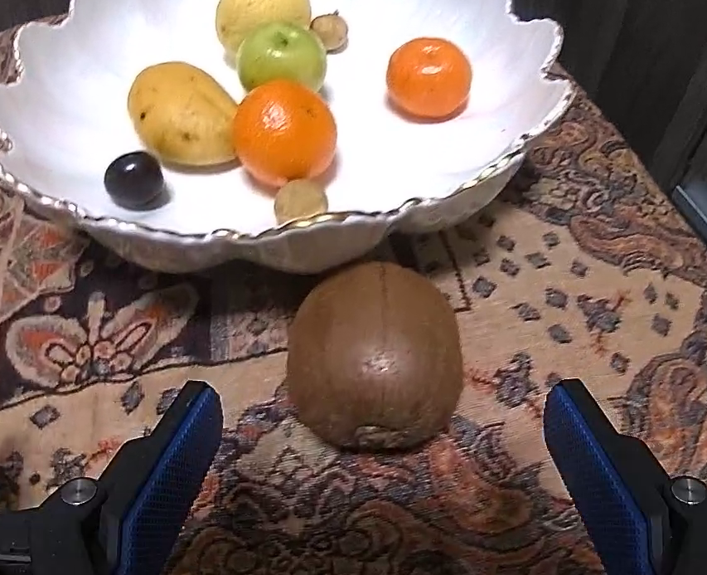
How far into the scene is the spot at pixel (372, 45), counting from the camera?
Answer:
Roughly 29.7 cm
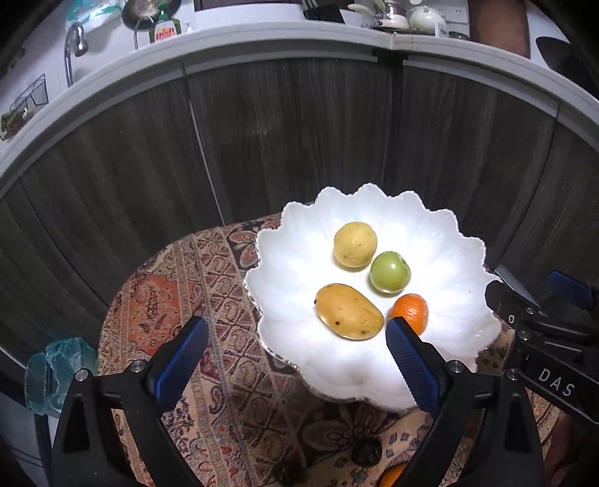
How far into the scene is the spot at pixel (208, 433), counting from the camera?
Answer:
Roughly 16.2 cm
